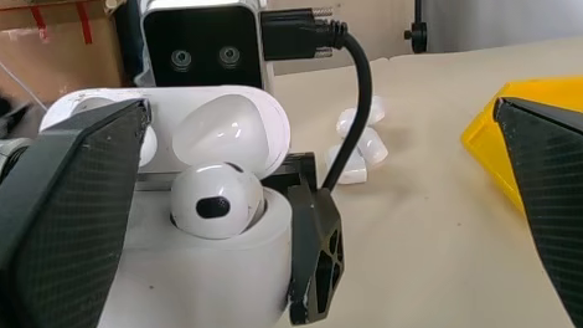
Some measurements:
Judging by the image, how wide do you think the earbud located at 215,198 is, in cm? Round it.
About 2cm

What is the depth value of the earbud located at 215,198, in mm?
About 108mm

